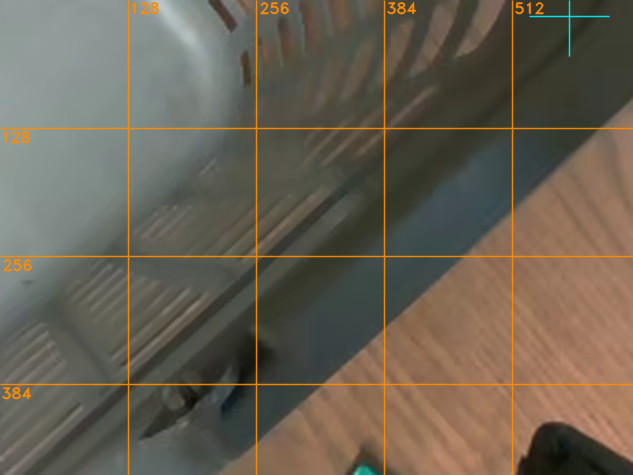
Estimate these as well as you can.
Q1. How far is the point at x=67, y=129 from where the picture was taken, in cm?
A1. 40.2 cm

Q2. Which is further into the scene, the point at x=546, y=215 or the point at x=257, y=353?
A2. the point at x=546, y=215

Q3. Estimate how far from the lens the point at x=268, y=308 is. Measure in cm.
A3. 16.3 cm

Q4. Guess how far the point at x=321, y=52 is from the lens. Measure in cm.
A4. 37.3 cm

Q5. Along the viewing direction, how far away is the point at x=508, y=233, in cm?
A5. 48.3 cm

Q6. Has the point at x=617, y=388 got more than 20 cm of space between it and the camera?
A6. yep

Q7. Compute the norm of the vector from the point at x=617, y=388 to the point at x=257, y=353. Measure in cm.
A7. 38.0 cm

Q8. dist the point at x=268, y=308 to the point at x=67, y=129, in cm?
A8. 27.0 cm

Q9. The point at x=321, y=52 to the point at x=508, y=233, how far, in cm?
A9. 16.4 cm

